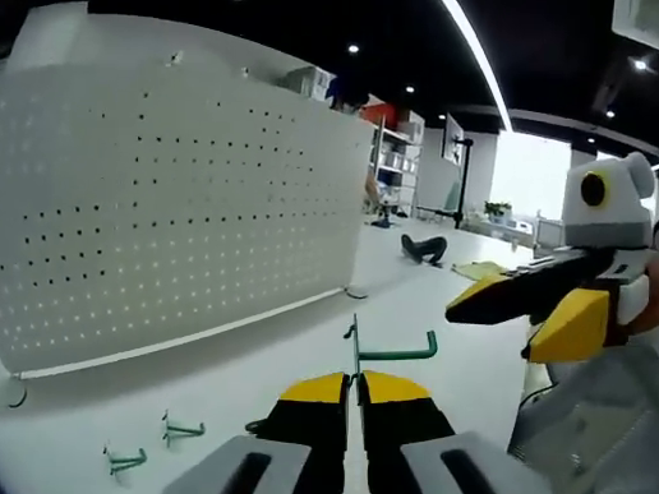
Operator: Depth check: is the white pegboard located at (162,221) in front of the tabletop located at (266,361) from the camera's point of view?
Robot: yes
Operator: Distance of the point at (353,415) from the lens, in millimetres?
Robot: Maybe 263 mm.
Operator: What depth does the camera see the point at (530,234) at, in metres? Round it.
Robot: Depth: 2.65 m.
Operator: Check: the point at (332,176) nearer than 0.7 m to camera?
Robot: yes
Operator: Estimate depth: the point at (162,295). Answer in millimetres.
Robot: The point at (162,295) sits about 311 mm away.
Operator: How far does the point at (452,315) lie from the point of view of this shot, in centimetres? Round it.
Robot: Looks like 15 cm.
